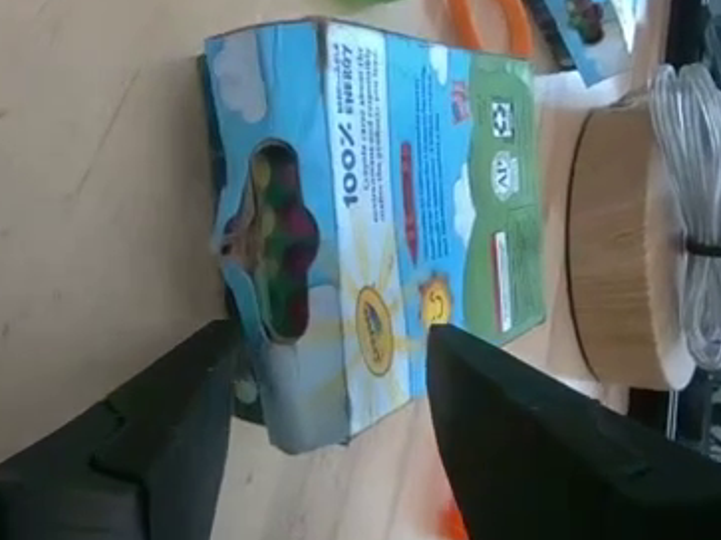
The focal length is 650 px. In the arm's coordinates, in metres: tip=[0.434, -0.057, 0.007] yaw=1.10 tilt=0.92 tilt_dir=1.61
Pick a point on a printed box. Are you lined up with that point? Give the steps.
Printed box: pixel (370, 223)
Spot straight below the gripper: (345, 343)
Error right in the picture ≈ 0.005 m
Error up in the picture ≈ 0.021 m
Picture right, in the arm's axes = (cos(yaw), sin(yaw)) = (cos(1.10), sin(1.10)) = (0.454, 0.891)
Picture up, in the arm's axes = (-sin(yaw), cos(yaw)) = (-0.891, 0.454)
Move = error right × picture right + error up × picture up = 0.005 × (0.454, 0.891) + 0.021 × (-0.891, 0.454) = (-0.016, 0.014) m
Target = tip + move = (0.434, -0.057) + (-0.016, 0.014) = (0.418, -0.043) m
Distance to move = √((-0.016)² + 0.014²) = 0.021 m
Lined up (within 0.02 m)? 0.021 ≥ 0.02, so no
